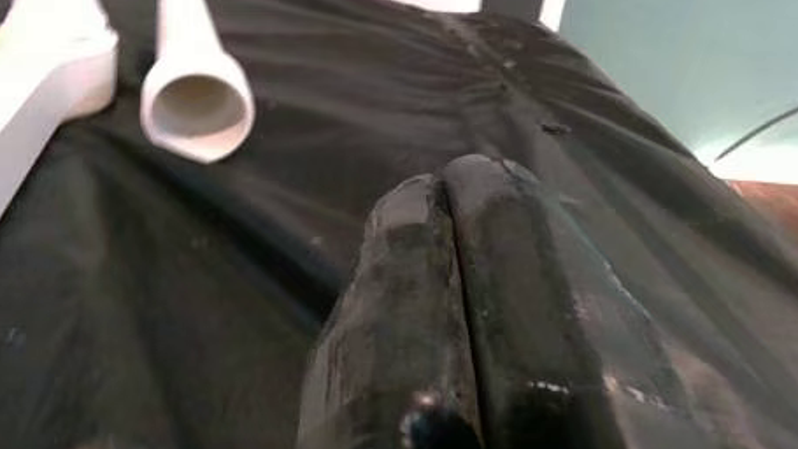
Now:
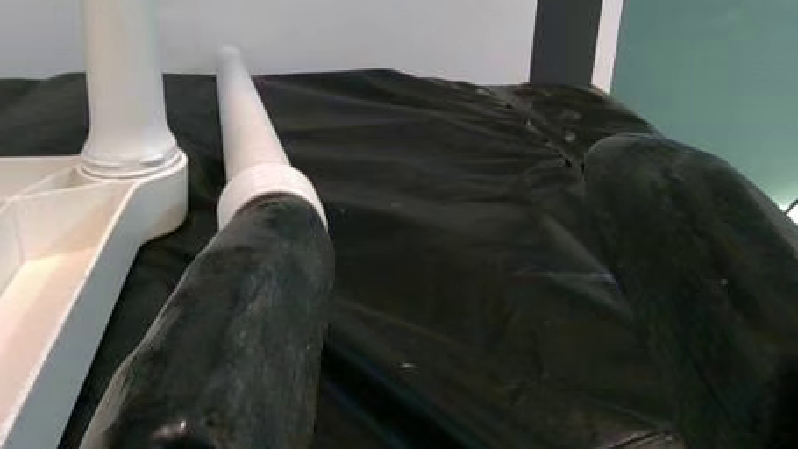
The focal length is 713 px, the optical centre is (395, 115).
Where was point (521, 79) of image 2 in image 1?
[470, 9]
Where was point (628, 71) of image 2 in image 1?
[576, 11]
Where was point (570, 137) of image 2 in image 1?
[510, 64]
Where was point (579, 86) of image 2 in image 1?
[526, 20]
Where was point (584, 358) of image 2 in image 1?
hidden
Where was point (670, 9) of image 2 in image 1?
out of view
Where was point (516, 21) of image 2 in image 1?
out of view
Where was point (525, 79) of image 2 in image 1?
[473, 10]
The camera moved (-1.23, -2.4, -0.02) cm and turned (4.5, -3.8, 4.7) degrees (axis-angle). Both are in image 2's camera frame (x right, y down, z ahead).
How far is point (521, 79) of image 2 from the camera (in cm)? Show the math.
In image 1: (470, 9)
Lens distortion: small
With the camera's turn undone = (470, 9) rotated by (-4.5, 3.8, -4.7) degrees = (511, 57)
Shift in y = 57 - 79 = -22 px
Pixels from centre = 57 - 115 = -58 px
Depth = (focal length · move down - pixels from centre · move ahead) / shift = (713 · (-2.4) - (-58) · (-0.02)) / (-22) = (-1711.2 - 1.16) / (-22) = -1712.36 / (-22) = 77.8 cm
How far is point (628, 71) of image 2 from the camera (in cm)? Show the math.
In image 1: (576, 11)
Lens distortion: small
With the camera's turn undone = (576, 11) rotated by (-4.5, 3.8, -4.7) degrees = (618, 50)
Shift in y = 50 - 71 = -21 px
Pixels from centre = 50 - 115 = -65 px
Depth = (focal length · move down - pixels from centre · move ahead) / shift = (713 · (-2.4) - (-65) · (-0.02)) / (-21) = (-1711.2 - 1.3) / (-21) = -1712.5 / (-21) = 81.5 cm
